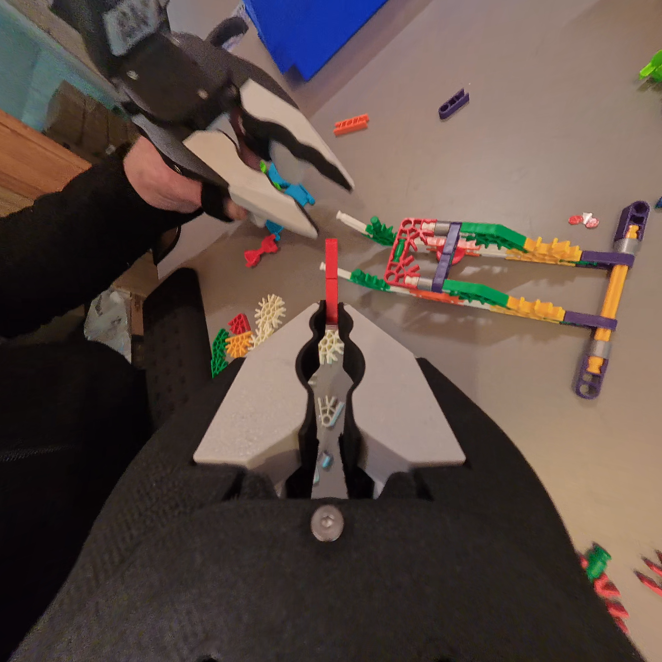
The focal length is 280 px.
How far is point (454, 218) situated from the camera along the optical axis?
21.6 centimetres

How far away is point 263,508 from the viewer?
0.168 feet

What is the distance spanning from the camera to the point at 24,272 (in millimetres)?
283

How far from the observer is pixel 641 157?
0.167 m

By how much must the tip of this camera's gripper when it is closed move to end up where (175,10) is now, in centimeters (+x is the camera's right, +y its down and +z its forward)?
(-61.1, -124.4, 94.0)

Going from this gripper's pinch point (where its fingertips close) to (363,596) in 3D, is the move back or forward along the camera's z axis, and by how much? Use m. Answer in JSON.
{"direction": "back", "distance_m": 0.111}

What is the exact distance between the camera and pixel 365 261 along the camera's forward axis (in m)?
0.247

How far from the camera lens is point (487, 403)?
17.9 centimetres

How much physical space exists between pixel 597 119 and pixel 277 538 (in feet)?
0.940

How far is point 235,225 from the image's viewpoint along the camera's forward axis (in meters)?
0.354

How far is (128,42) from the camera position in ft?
0.569

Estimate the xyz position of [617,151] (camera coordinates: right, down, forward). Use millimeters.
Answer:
(179, -112, 173)

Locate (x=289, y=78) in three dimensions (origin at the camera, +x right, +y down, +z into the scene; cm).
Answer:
(-5.4, -33.2, 36.4)

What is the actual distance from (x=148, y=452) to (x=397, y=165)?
279 mm

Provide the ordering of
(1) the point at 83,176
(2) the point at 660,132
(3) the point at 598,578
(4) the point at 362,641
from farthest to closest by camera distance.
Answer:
1. (1) the point at 83,176
2. (2) the point at 660,132
3. (3) the point at 598,578
4. (4) the point at 362,641

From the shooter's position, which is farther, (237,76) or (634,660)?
(237,76)

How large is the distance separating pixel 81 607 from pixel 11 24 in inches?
188.22

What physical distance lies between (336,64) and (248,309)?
303 millimetres

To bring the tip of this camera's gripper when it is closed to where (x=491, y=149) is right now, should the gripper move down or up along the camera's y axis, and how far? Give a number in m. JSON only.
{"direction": "up", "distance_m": 0.124}

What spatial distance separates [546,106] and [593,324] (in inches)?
6.47

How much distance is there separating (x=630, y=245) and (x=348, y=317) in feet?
0.553

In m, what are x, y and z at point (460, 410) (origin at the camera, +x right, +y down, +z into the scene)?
(0.036, 0.022, 0.076)

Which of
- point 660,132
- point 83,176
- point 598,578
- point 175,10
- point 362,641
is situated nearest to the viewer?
point 362,641

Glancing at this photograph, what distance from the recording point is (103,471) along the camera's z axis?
0.257 metres

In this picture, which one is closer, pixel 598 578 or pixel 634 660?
pixel 634 660

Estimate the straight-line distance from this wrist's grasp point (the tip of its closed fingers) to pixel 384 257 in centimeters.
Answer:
10.9

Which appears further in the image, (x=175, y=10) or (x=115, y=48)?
(x=175, y=10)
